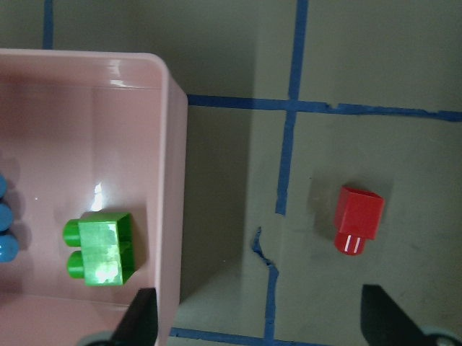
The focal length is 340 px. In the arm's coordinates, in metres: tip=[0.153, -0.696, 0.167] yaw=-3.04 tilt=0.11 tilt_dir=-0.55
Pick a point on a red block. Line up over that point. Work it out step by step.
Red block: at (359, 207)
Going straight down, the gripper lands at: (260, 224)
Offset right in the image ≈ 0.086 m
Offset up in the image ≈ 0.020 m
Image right, in the arm's axes = (cos(yaw), sin(yaw)) = (cos(-3.04), sin(-3.04)) = (-0.995, -0.101)
Image up, in the arm's axes = (-sin(yaw), cos(yaw)) = (0.101, -0.995)
Move = offset right × image right + offset up × image up = 0.086 × (-0.995, -0.101) + 0.020 × (0.101, -0.995) = (-0.084, -0.029) m
Target = tip + move = (0.153, -0.696) + (-0.084, -0.029) = (0.069, -0.725) m
Length of the move = √((-0.084)² + (-0.029)²) = 0.089 m
Lined up to begin with (within 0.02 m)? 0.089 ≥ 0.02, so no
